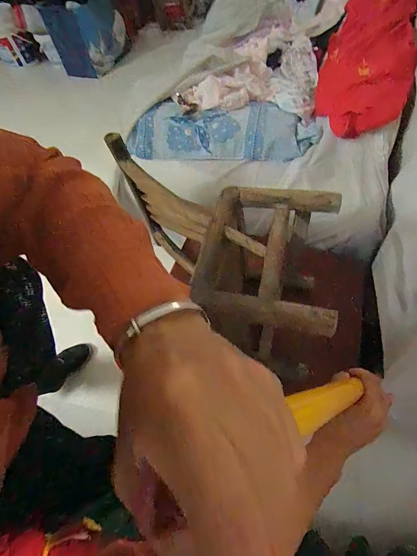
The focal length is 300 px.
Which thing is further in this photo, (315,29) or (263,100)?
(315,29)

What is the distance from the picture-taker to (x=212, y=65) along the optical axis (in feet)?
3.49

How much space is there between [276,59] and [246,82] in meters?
0.45

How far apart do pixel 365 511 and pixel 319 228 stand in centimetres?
77.6

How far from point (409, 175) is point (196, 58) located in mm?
1010

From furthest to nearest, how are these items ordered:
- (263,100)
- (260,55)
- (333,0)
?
(333,0)
(260,55)
(263,100)

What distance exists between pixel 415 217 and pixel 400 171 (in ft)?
0.46

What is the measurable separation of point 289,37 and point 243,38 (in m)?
0.26

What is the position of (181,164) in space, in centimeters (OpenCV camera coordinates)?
(-8.9, -37.7, 95.2)

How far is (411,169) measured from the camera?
777 mm

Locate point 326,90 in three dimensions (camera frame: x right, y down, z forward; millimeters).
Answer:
(394, -627, 907)

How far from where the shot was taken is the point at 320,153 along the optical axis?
84.3 centimetres

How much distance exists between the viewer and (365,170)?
824mm

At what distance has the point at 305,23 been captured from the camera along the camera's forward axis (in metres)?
1.32

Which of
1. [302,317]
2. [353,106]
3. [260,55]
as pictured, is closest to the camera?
[302,317]

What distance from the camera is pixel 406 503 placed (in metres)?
0.79

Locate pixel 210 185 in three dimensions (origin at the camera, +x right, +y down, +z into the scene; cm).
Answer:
(0.6, -30.6, 94.6)

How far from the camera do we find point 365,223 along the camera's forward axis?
0.87 meters

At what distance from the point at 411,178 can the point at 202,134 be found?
635mm

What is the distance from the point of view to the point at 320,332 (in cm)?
45.0

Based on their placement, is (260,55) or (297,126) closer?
(297,126)

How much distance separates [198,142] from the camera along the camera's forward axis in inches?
36.28
